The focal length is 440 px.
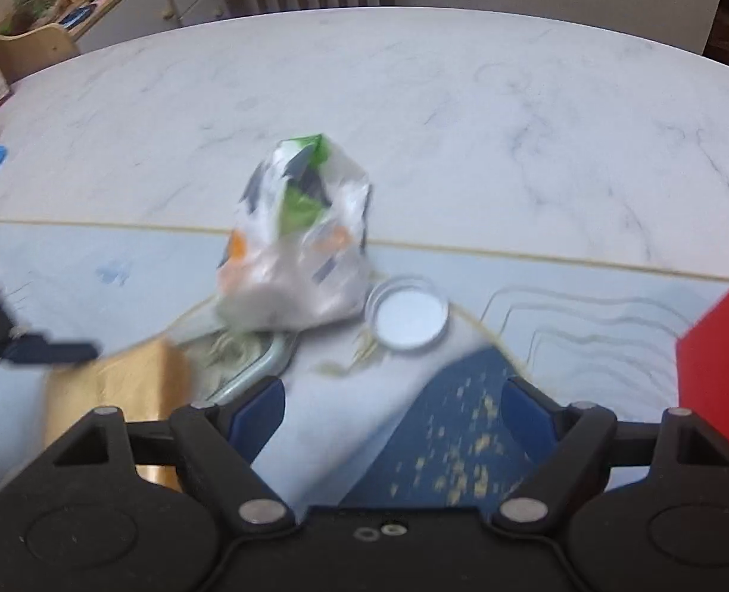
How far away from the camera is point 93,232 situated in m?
0.298

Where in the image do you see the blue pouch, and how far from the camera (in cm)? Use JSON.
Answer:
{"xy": [439, 445], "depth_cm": 19.2}

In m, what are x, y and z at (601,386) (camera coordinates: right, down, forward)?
(0.114, 0.045, 0.191)

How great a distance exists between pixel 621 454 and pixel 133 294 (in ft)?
0.909

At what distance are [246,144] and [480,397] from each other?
24.3 cm

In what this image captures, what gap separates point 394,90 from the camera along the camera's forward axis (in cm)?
31.6

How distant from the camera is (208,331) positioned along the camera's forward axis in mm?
224

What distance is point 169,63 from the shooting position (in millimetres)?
409

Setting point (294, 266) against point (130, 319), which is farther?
point (130, 319)

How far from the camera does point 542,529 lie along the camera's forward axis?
5.2cm

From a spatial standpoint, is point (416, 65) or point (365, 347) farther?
point (416, 65)

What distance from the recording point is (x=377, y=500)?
0.185 metres

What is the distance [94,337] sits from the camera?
0.251 m

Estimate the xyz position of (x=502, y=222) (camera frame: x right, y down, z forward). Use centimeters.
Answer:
(7.9, -4.2, 24.4)

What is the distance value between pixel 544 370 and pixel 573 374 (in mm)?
15

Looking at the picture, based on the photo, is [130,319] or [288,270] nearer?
[288,270]

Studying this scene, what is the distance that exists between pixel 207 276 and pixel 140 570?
9.11 inches

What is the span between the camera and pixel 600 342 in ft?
0.660
